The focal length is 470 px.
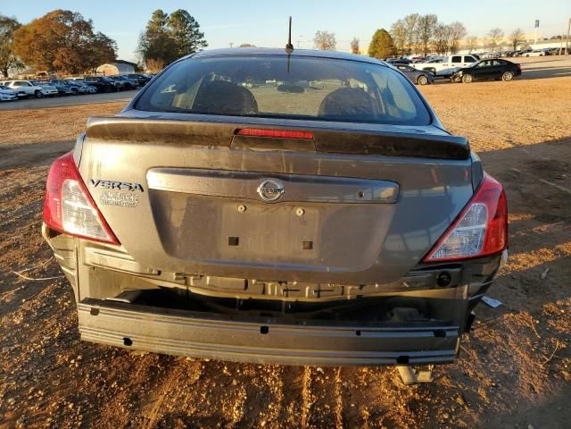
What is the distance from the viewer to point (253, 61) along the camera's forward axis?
10.5 ft

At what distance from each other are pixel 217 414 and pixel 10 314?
1.83 metres

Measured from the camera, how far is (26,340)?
2.96 m

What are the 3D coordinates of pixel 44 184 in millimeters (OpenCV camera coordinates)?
(-3624, -449, 7008)

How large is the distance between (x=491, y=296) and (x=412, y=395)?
149 centimetres

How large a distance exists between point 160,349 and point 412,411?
136cm

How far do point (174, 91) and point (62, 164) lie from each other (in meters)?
0.95

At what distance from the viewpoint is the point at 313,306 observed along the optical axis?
2.14m

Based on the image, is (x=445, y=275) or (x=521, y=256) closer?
(x=445, y=275)

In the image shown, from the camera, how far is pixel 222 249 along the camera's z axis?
6.63 feet

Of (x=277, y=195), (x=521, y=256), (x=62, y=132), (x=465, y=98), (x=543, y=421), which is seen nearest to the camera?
(x=277, y=195)

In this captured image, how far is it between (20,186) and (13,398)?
5308 millimetres

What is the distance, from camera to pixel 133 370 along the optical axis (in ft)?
8.89

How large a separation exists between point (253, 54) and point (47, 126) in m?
14.7

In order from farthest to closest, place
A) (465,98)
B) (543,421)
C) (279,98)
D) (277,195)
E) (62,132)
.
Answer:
(465,98)
(62,132)
(279,98)
(543,421)
(277,195)

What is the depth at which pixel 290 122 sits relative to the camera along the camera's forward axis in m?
2.11

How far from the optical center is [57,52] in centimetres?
7575

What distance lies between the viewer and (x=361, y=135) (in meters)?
1.96

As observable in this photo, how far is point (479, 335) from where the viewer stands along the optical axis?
3.16m

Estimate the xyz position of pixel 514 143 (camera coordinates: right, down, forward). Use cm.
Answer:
(495, -153, 1009)

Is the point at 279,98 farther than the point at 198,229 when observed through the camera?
Yes

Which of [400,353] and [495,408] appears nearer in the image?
[400,353]

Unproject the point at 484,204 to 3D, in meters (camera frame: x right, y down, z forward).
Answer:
(0.89, -0.05, 2.08)
